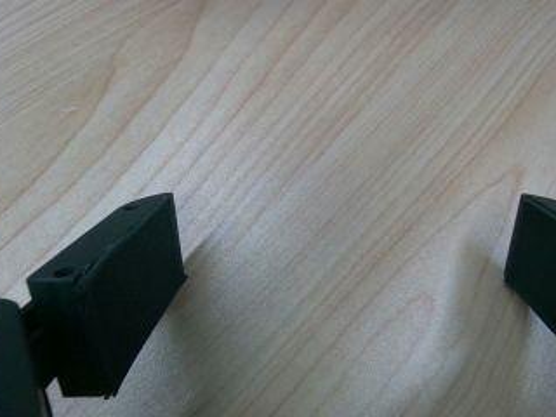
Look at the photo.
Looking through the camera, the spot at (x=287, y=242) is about 4.1 inches away.
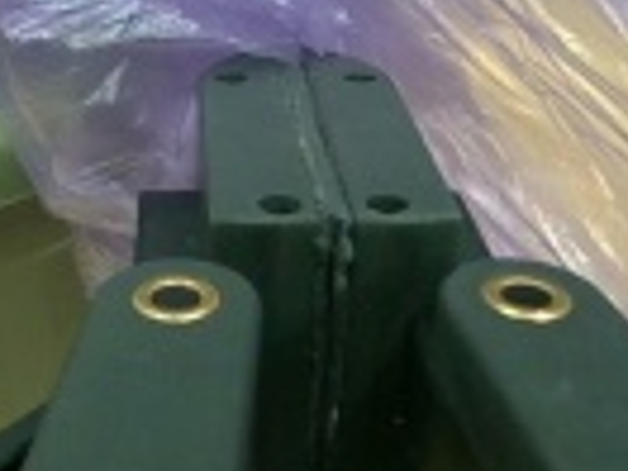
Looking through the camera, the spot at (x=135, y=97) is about 4.0 inches away.
